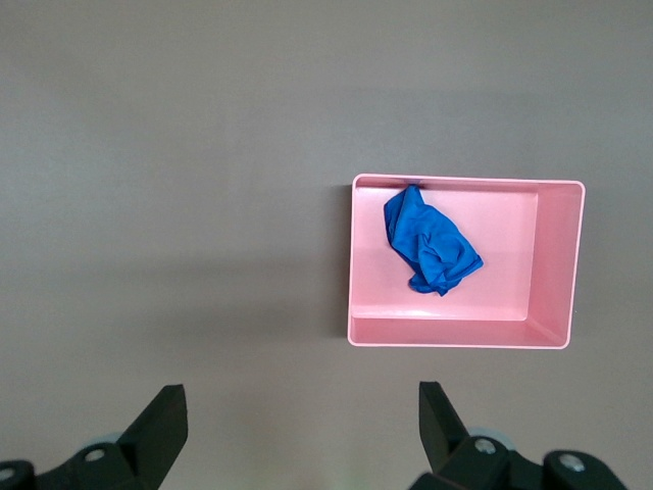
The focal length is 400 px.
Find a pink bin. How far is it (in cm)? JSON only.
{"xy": [520, 224], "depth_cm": 64.2}
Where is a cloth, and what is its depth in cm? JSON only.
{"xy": [422, 235], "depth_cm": 59.5}
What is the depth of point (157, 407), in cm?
12.9
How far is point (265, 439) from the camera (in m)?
0.686
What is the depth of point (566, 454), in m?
0.097
